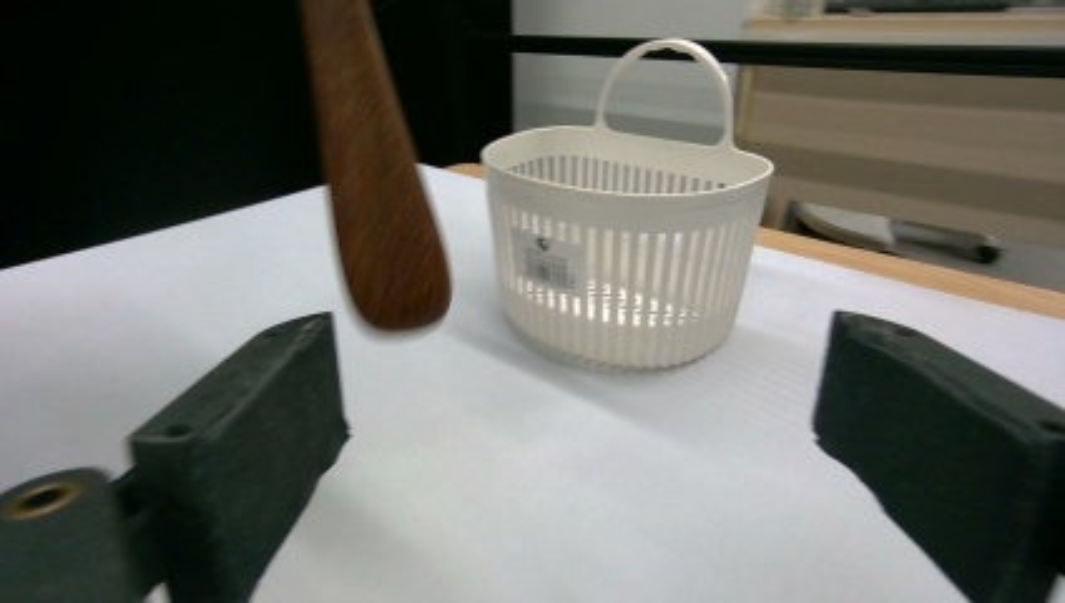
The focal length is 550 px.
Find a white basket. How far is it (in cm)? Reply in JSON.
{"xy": [626, 209], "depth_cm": 24.9}
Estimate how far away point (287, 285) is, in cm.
39.8
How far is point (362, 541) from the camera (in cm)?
20.7
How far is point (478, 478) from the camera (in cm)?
23.3
